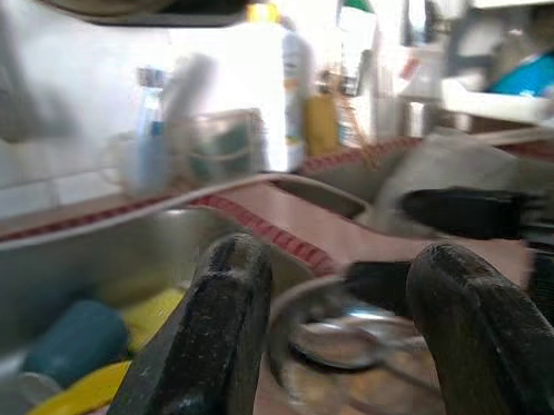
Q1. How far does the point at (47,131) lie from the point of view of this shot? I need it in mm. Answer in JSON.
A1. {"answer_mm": 569}

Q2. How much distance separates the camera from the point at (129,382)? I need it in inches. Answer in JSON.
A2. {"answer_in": 2.4}

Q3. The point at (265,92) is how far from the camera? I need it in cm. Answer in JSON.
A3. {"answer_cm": 61.6}

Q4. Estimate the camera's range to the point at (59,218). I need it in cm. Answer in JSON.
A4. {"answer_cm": 55.5}

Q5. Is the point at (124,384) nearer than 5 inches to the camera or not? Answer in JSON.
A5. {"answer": true}

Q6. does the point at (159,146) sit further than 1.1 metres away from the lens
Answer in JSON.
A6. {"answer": false}

